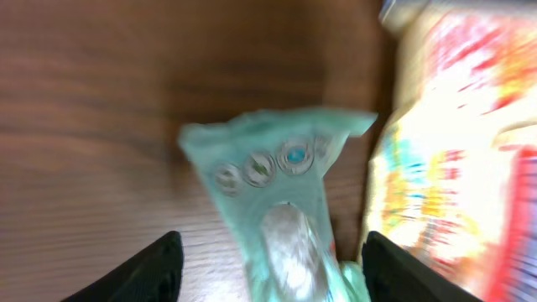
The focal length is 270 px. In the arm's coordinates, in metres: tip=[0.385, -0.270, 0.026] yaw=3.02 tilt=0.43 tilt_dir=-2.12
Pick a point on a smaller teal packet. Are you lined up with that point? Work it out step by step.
Smaller teal packet: pixel (282, 193)
Spot straight below the gripper: (261, 234)
Gap right in the image: about 0.008 m
Gap up in the image: about 0.016 m
Image right, in the arm's axes = (cos(yaw), sin(yaw)) = (cos(3.02), sin(3.02)) = (-0.993, 0.121)
Image up, in the arm's axes = (-sin(yaw), cos(yaw)) = (-0.121, -0.993)
Move = gap right * image right + gap up * image up = 0.008 * (-0.993, 0.121) + 0.016 * (-0.121, -0.993) = (-0.010, -0.015) m
Target = tip + move = (0.385, -0.270) + (-0.010, -0.015) = (0.375, -0.285) m
Length of the move = sqrt((-0.010)^2 + (-0.015)^2) = 0.018 m
Lined up (within 0.02 m)? 0.018 < 0.02, so yes
